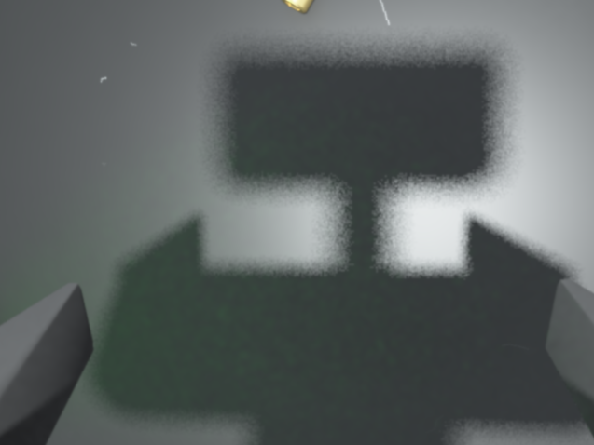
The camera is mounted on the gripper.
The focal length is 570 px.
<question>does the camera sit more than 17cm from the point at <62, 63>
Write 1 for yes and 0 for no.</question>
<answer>1</answer>
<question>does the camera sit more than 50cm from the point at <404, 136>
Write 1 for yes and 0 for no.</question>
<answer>0</answer>
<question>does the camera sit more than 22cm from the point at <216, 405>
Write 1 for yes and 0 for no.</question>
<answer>1</answer>
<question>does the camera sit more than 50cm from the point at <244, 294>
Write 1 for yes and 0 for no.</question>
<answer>0</answer>
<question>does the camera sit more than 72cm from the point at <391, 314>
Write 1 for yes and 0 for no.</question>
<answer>0</answer>
